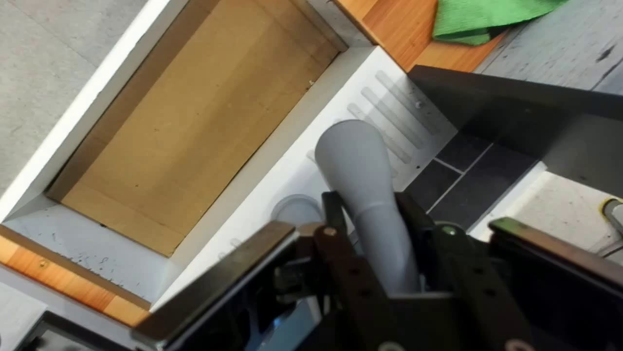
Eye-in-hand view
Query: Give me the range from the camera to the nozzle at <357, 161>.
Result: 17.6 cm
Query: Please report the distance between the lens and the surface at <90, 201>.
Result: 37.8 cm
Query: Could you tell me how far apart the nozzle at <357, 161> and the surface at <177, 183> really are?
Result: 28.1 cm
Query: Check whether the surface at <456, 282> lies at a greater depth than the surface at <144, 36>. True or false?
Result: false
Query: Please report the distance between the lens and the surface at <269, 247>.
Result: 11.2 cm
